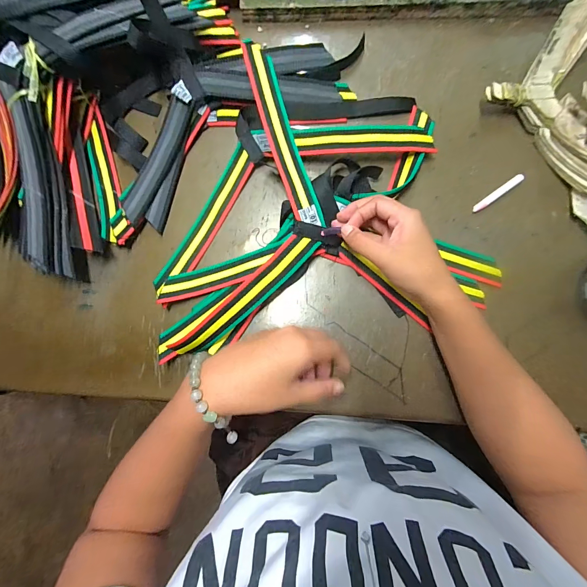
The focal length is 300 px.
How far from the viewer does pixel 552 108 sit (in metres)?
0.337

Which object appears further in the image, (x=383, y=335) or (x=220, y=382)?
(x=383, y=335)

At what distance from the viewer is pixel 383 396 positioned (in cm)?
33.4

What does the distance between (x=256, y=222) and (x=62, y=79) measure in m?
0.261

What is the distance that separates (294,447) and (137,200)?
1.142 feet

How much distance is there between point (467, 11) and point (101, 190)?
491 millimetres

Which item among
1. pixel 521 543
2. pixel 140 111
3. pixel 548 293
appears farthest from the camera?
pixel 140 111

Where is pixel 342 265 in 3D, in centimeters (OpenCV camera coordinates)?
(5.6, -3.2, 34.8)

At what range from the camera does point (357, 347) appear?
1.118 feet

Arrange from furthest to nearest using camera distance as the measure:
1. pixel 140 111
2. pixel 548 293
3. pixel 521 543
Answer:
1. pixel 140 111
2. pixel 548 293
3. pixel 521 543

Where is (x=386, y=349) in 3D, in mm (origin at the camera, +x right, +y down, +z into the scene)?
(105, 62, 341)

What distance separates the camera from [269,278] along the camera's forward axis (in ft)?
1.057

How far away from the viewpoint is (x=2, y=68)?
0.313 metres

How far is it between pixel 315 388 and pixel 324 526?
0.319 ft

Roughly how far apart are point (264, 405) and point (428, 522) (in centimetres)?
14.0

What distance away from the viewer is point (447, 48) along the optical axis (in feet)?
1.200

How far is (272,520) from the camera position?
220mm

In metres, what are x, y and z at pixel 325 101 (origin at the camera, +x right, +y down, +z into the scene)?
(0.038, -0.227, 0.360)

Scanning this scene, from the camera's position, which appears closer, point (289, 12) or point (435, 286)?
point (435, 286)

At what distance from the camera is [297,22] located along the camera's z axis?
1.247 feet

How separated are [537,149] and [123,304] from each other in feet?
1.681

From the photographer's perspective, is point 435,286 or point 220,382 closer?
point 220,382

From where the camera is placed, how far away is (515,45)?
35.1 centimetres
